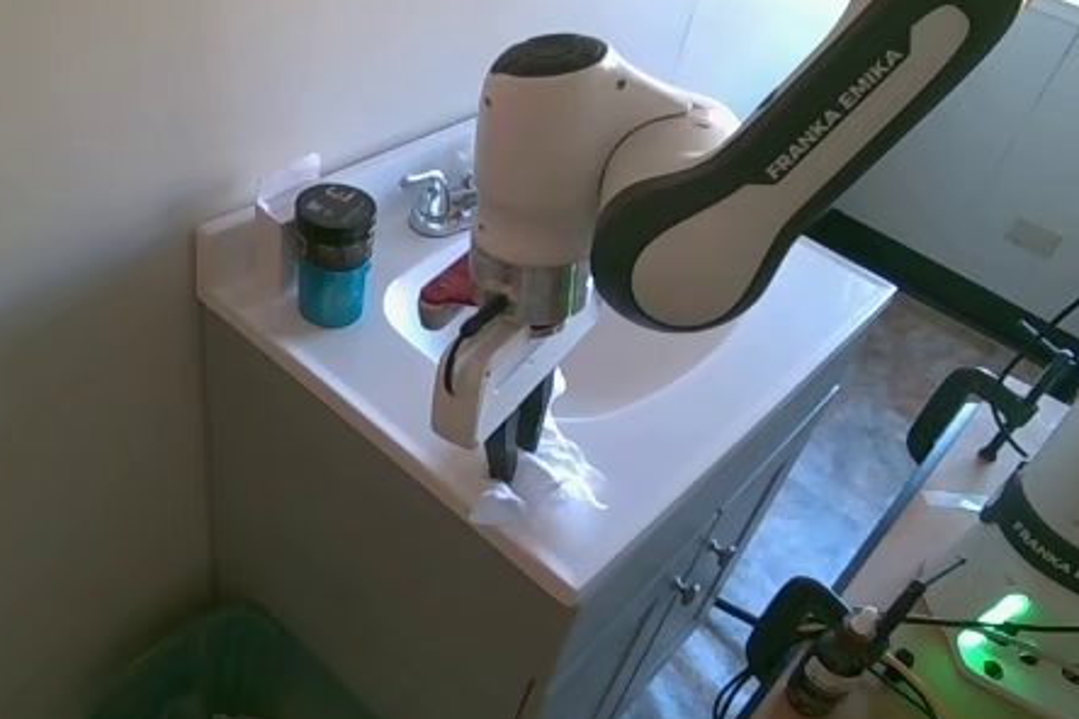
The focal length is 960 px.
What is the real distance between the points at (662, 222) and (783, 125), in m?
0.076
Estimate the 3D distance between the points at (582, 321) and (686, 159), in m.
0.238
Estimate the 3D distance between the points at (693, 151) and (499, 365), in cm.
19.0
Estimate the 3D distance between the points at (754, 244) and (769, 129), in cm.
6.0
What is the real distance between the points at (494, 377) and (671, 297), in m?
0.159
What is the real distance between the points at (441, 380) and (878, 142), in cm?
29.9
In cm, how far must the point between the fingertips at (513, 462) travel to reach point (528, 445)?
2.0
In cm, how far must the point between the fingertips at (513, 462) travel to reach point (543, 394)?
6.9
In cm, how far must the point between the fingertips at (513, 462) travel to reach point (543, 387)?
7.6
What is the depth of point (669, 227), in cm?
50.9
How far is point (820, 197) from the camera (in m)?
0.497
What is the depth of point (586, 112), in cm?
56.8
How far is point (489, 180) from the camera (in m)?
0.606
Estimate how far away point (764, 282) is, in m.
0.525
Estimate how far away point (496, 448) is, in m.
0.747
